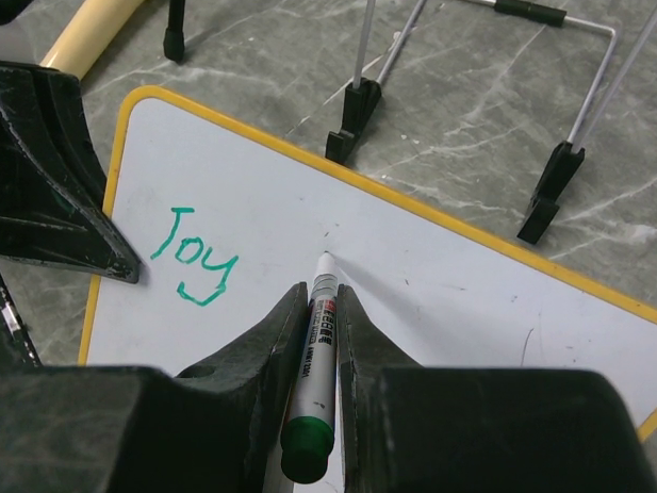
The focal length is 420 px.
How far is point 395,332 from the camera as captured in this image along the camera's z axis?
21.5cm

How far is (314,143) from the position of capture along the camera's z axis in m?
0.34

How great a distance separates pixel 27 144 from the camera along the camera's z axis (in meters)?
0.21

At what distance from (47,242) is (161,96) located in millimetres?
104

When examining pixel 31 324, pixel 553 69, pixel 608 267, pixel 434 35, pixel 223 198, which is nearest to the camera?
pixel 223 198

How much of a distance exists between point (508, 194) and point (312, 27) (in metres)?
0.22

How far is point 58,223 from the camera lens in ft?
0.75

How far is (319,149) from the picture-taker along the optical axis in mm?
342

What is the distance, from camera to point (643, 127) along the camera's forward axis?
0.29 m

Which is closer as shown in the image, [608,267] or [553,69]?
[608,267]

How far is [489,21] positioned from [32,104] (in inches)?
12.63

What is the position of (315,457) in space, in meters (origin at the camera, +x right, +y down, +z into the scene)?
(-0.002, 0.040, 0.079)

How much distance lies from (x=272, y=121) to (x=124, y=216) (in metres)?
0.17

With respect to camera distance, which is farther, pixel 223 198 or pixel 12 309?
pixel 12 309

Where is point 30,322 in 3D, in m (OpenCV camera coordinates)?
(-0.268, 0.068, 0.379)

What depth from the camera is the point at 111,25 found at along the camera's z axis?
0.40m

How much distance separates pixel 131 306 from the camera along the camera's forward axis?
24.7 centimetres

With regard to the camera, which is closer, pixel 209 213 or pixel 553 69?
pixel 209 213

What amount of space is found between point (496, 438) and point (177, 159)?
0.697 ft

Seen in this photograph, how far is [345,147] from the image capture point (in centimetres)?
32.0

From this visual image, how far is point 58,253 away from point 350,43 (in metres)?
0.27

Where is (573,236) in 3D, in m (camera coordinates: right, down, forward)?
(0.169, -0.007, 0.284)

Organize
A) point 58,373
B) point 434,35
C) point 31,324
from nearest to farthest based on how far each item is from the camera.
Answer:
point 58,373, point 434,35, point 31,324
